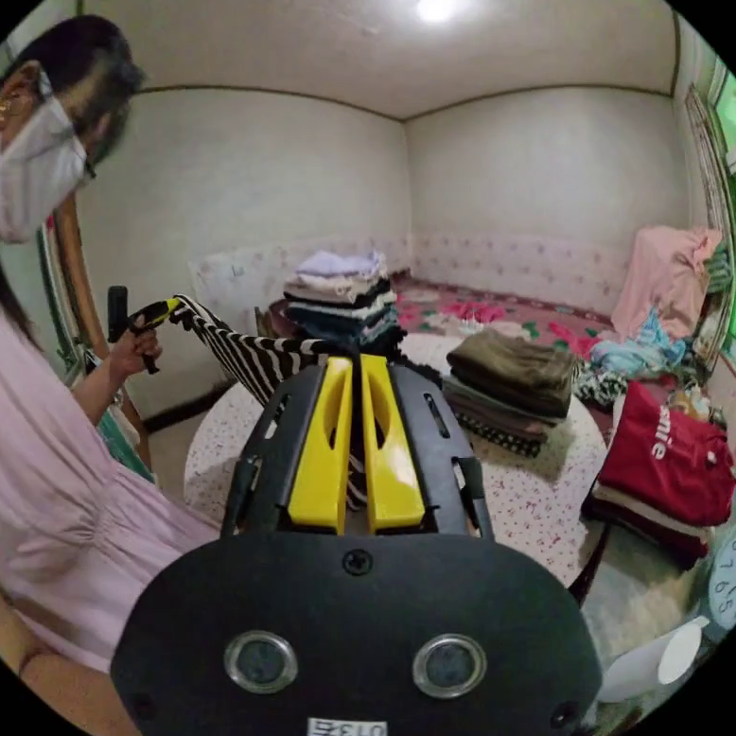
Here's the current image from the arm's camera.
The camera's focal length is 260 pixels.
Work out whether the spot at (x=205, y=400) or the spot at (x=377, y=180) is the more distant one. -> the spot at (x=377, y=180)
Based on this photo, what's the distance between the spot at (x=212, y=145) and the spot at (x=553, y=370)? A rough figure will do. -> 2.5 m
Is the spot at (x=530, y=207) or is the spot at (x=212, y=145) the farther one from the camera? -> the spot at (x=530, y=207)
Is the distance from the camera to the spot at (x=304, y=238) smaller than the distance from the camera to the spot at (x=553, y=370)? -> no
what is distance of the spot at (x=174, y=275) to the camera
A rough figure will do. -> 1.6 m
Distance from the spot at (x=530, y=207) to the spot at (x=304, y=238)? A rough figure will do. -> 2.0 m
